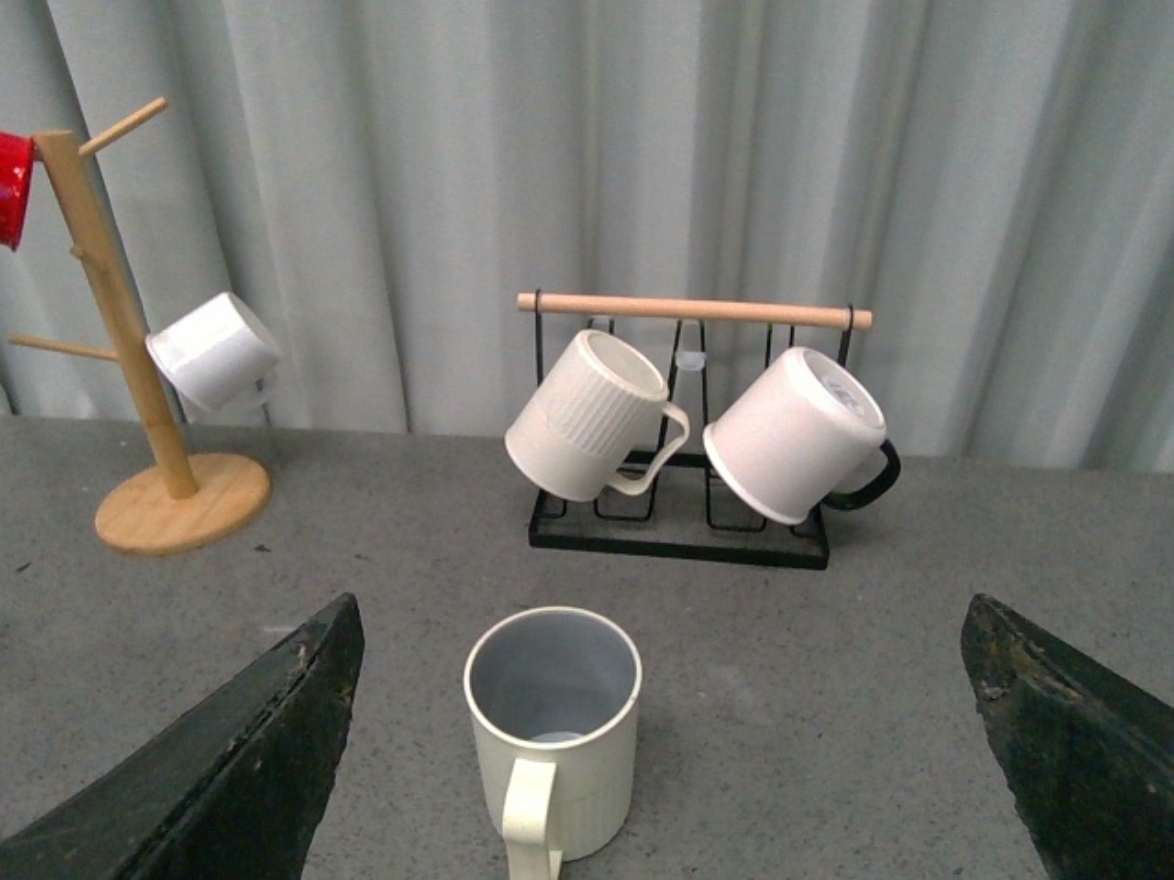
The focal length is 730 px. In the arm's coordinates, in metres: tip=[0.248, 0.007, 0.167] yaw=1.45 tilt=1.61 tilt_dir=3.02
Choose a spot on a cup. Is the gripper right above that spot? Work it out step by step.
Cup: pixel (554, 728)
Where the gripper would land: below the picture
Offset right in the picture ≈ -0.035 m
Offset up in the picture ≈ 0.214 m
Picture right, in the arm's axes = (cos(yaw), sin(yaw)) = (cos(1.45), sin(1.45)) = (0.121, 0.993)
Picture up, in the arm's axes = (-sin(yaw), cos(yaw)) = (-0.993, 0.121)
Move = offset right × picture right + offset up × picture up = -0.035 × (0.121, 0.993) + 0.214 × (-0.993, 0.121) = (-0.217, -0.009) m
Target = tip + move = (0.248, 0.007) + (-0.217, -0.009) = (0.031, -0.002) m
Length of the move = √((-0.217)² + (-0.009)²) = 0.217 m
Lined up (within 0.02 m)? 0.217 ≥ 0.02, so no
